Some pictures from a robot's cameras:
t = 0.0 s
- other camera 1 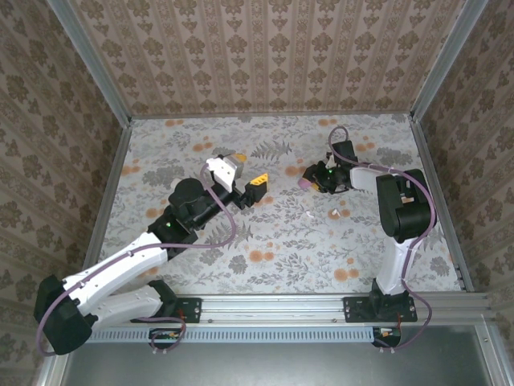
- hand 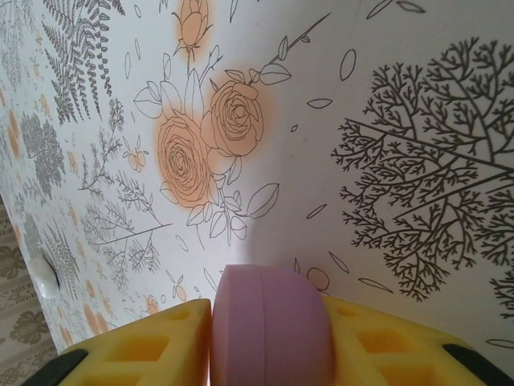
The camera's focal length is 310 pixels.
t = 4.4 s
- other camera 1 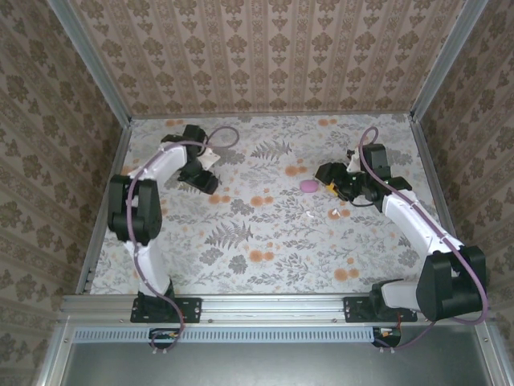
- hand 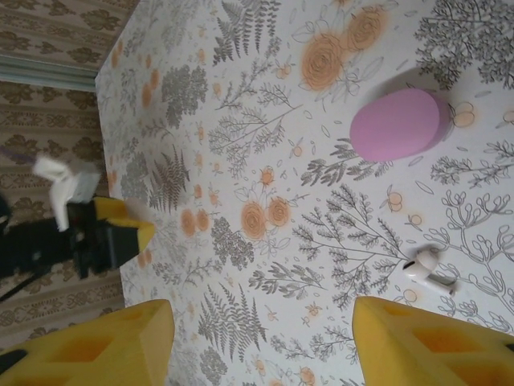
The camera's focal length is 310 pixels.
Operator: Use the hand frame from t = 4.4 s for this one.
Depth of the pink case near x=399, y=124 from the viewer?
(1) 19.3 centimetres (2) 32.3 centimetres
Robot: 1
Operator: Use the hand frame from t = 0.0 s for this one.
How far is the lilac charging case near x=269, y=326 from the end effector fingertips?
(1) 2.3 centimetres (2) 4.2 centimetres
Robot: 1
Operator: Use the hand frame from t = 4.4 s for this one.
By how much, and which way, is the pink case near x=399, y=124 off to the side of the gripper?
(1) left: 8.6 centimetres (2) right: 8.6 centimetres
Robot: 2
